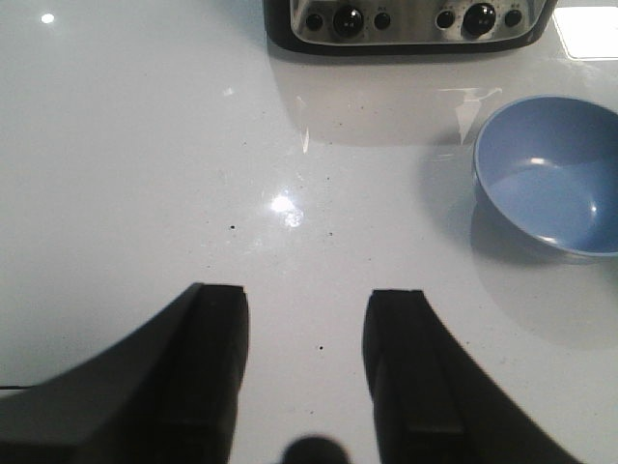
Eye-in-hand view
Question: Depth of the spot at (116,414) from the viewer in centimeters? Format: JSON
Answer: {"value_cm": 6.6}

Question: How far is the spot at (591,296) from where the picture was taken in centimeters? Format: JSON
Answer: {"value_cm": 34.2}

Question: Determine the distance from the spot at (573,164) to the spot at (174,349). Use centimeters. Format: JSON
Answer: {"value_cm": 38.3}

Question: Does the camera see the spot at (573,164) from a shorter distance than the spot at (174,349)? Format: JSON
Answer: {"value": false}

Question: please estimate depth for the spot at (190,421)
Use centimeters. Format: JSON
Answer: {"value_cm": 7.6}

